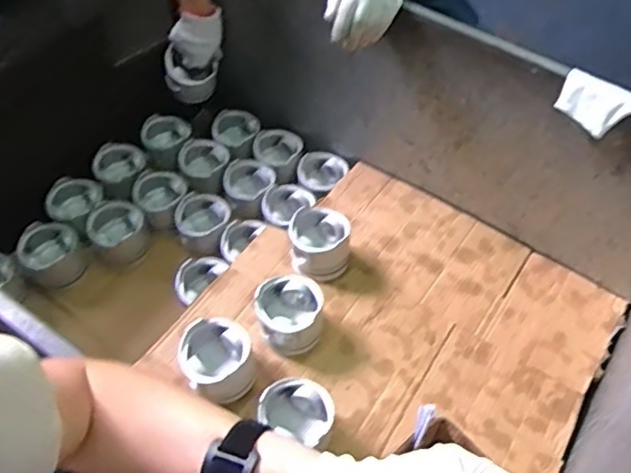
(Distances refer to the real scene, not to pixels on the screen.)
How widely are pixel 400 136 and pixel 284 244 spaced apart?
304 mm

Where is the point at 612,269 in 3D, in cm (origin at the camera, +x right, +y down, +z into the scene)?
(53.3, 6.0, 101.6)

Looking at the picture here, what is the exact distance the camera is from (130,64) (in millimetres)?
1139

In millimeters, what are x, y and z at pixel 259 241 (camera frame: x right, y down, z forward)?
(-105, 9, 1108)

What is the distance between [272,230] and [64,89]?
0.433 metres

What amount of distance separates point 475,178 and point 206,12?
0.612 metres

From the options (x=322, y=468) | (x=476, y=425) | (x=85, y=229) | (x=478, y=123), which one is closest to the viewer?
(x=322, y=468)

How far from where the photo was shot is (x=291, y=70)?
1.269 meters

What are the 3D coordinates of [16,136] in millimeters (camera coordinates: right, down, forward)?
(-507, -171, 1034)

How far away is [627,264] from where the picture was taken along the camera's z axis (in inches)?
38.79

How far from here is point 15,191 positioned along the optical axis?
3.673 ft

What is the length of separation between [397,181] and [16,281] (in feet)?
2.435

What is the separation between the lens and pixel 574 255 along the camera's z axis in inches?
41.48

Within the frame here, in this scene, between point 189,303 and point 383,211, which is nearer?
point 189,303

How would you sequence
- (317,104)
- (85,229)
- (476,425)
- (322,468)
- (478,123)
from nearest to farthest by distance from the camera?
(322,468) → (476,425) → (478,123) → (85,229) → (317,104)

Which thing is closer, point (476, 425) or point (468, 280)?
point (476, 425)

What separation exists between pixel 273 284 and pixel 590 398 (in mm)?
556

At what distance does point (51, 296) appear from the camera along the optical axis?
111.8cm

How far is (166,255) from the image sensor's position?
117.7 cm

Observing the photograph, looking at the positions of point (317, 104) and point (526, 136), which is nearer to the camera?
point (526, 136)

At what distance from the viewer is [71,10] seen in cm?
102.4

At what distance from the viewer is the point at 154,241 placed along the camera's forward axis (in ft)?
3.839

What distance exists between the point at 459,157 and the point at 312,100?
0.359 meters
